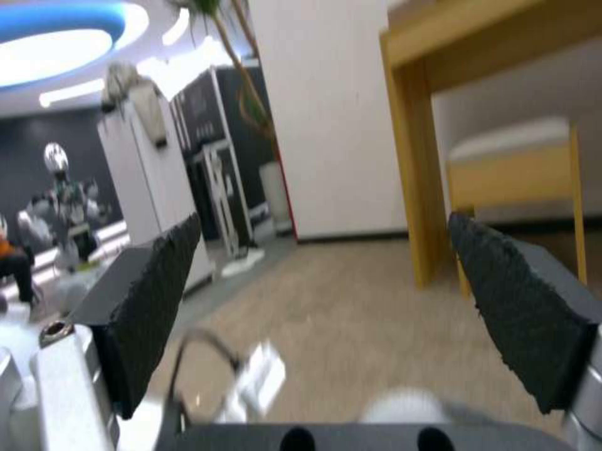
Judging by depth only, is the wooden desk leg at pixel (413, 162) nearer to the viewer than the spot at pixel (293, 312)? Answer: Yep.
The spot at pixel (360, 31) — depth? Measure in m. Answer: 1.71 m.
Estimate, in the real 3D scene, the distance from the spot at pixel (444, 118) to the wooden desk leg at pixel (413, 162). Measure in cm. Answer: 42 cm.
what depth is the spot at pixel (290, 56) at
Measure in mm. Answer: 2047 mm.
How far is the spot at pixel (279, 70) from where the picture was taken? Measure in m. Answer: 2.13 m.
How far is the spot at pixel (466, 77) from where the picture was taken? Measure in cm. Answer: 134 cm.
